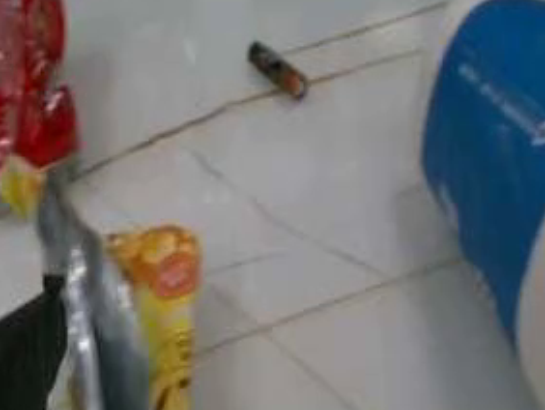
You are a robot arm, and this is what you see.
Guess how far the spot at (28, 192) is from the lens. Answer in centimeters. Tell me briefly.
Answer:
About 19.5 cm from the camera.
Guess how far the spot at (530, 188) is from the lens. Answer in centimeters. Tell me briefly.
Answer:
About 16.4 cm from the camera.
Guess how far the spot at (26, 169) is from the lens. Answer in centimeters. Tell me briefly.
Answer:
About 19.8 cm from the camera.
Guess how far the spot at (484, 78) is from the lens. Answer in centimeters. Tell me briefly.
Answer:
About 19.7 cm from the camera.
